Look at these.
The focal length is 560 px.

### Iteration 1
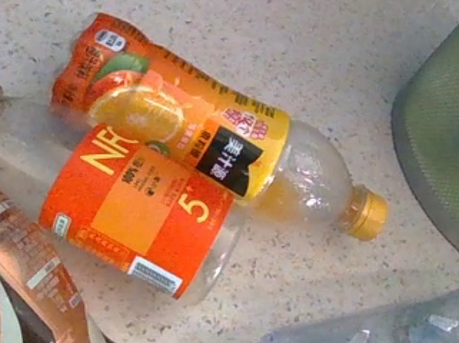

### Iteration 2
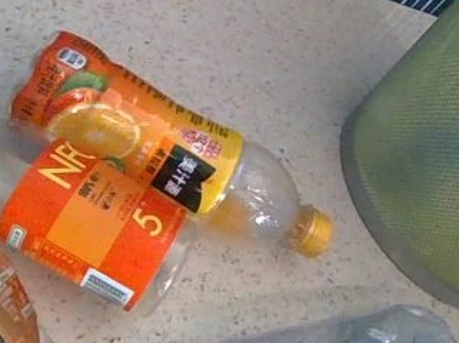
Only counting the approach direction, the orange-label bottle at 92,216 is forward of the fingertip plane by 5 inches.
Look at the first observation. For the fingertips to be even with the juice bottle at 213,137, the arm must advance 8 inches.
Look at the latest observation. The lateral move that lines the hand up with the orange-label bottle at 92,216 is 3 inches to the left.
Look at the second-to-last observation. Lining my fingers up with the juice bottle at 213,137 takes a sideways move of 1 inch to the left.
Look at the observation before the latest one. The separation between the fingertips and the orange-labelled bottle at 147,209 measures 6 inches.
